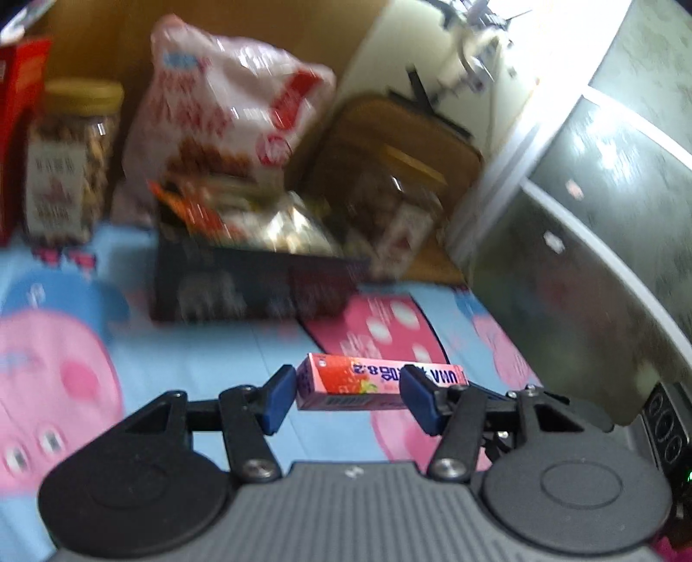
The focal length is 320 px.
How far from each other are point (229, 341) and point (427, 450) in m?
0.198

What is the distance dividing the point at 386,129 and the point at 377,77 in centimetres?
8.6

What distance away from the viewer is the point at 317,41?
314 mm

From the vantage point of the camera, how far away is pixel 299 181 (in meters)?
0.465

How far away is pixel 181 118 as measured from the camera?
257 millimetres

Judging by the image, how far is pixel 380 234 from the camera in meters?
0.390

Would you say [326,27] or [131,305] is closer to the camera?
[131,305]

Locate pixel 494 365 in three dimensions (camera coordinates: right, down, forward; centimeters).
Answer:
(20.8, 10.0, 43.9)

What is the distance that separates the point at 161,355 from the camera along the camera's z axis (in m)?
0.210

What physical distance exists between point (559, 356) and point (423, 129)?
0.497m

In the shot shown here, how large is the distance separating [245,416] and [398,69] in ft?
1.641

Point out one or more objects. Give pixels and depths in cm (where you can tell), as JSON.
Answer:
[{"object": "glass door", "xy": [605, 216]}, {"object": "black snack box", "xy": [255, 285], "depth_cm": 25.5}]

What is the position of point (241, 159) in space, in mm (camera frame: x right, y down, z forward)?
(-123, -151, 316)

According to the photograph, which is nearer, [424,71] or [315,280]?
[315,280]

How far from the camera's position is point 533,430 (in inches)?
2.71

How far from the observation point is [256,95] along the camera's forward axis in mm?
299

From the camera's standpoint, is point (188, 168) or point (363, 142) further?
point (363, 142)

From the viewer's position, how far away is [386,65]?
38.3cm
